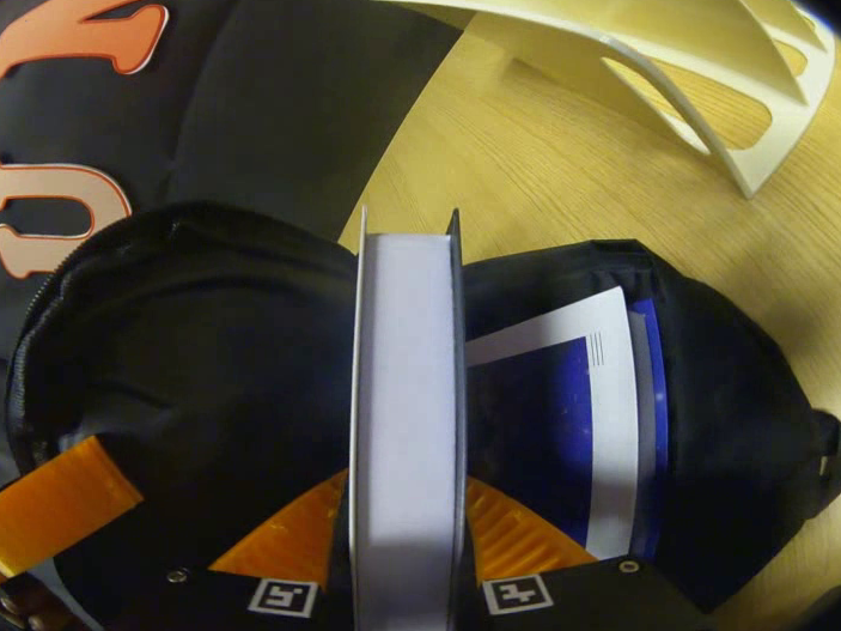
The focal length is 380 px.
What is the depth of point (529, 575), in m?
0.069
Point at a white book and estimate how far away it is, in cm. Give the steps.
Pixel: (407, 349)
Endpoints: (352, 435), (463, 435)
Size in the image = 463 - 352 = 111 px
Real size ≈ 3.7 cm
Depth = focal length · real size / size in the image = 380 · 3.7 / 111 = 12.7 cm
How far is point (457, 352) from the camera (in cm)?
13.0
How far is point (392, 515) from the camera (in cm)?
11.0
